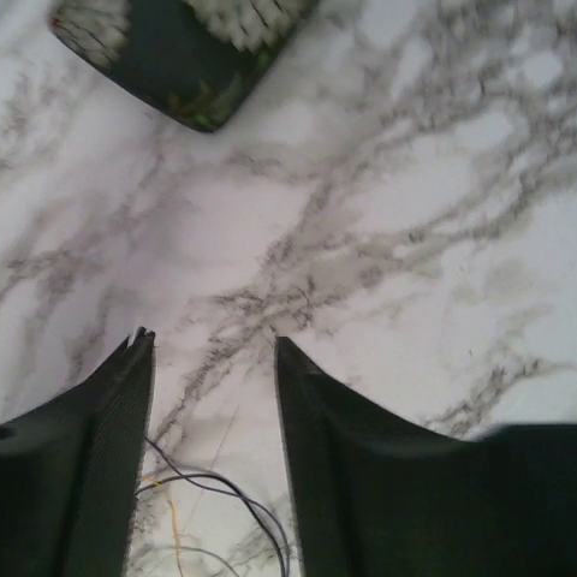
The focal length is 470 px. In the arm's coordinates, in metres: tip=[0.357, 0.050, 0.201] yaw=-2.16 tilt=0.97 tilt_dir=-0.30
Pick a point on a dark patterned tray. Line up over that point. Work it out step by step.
Dark patterned tray: pixel (191, 57)
Where the gripper would land: (324, 324)
Offset right in the image ≈ -0.092 m
Offset up in the image ≈ 0.198 m
Image right, in the arm's axes = (cos(yaw), sin(yaw)) = (cos(-2.16), sin(-2.16)) = (-0.556, -0.831)
Image up, in the arm's axes = (-sin(yaw), cos(yaw)) = (0.831, -0.556)
Move = offset right * image right + offset up * image up = -0.092 * (-0.556, -0.831) + 0.198 * (0.831, -0.556) = (0.216, -0.034) m
Target = tip + move = (0.357, 0.050) + (0.216, -0.034) = (0.573, 0.016) m
Length of the move = sqrt(0.216^2 + (-0.034)^2) = 0.219 m
Lined up already (within 0.02 m)? 0.219 >= 0.02, so no
